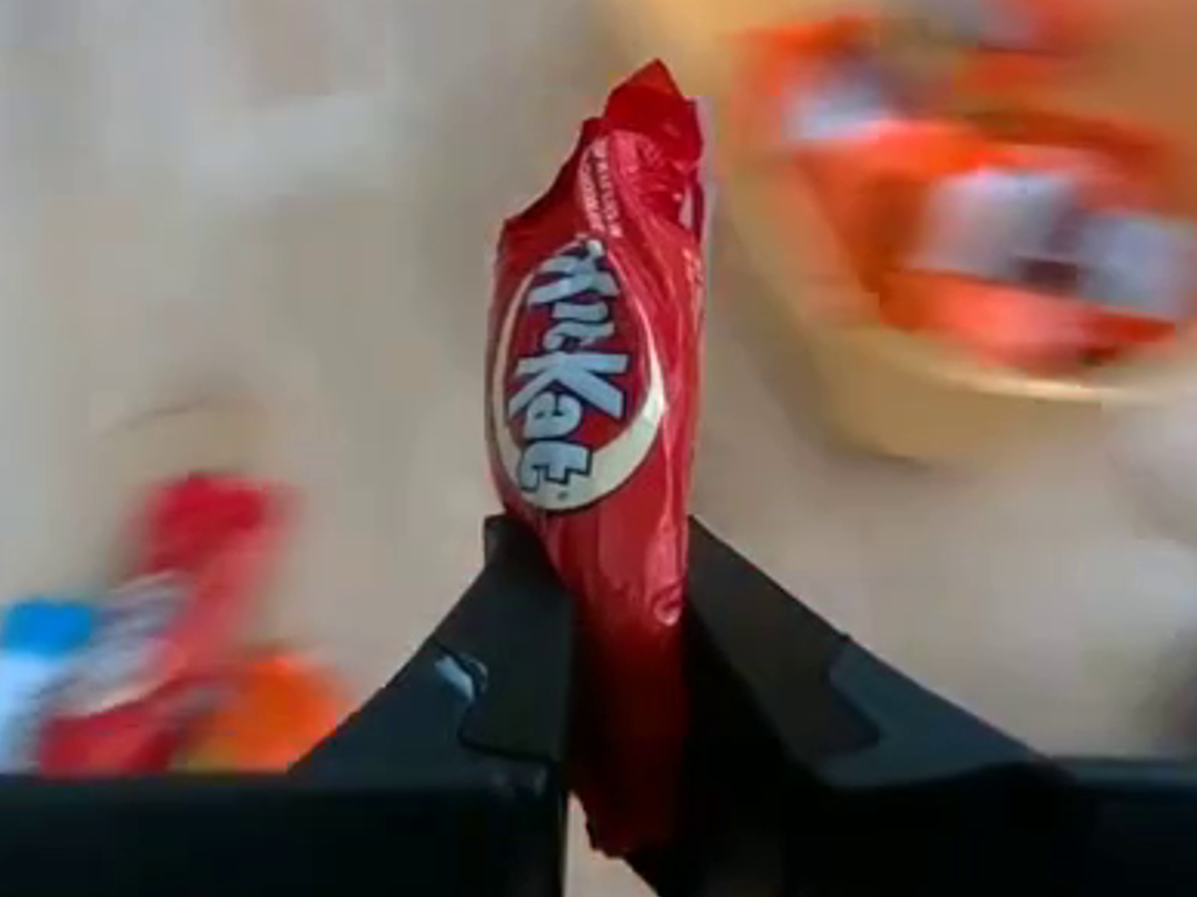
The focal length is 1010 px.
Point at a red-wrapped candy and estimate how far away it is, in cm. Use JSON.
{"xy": [600, 269], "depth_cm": 10.1}
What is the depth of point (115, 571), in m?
0.25
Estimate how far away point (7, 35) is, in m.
0.31
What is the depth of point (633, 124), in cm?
11.3
